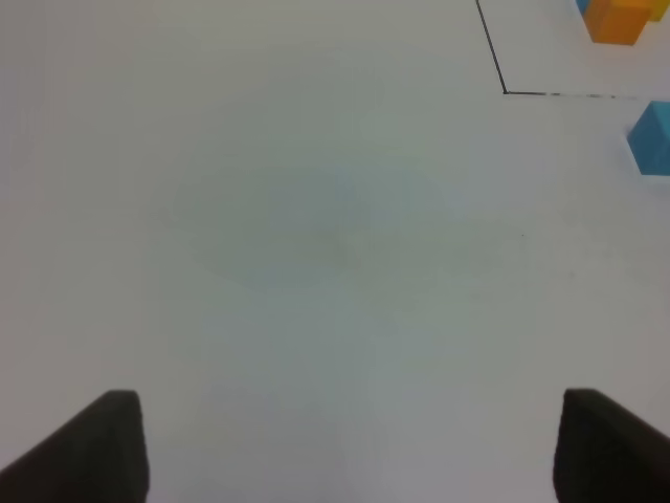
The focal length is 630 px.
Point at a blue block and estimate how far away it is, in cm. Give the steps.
Pixel: (650, 135)
Opposite edges: (649, 105), (649, 174)
Size in pixels = 174 − 105 = 69 px
True size ≈ 5.1 cm
Distance from the camera = focal length × true size ÷ size in pixels = 630 × 5.1 ÷ 69 = 46.6 cm
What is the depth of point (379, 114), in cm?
48.7
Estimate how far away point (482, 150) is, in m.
0.479
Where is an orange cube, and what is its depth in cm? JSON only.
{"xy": [615, 21], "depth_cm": 55.0}
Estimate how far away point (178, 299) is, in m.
0.383
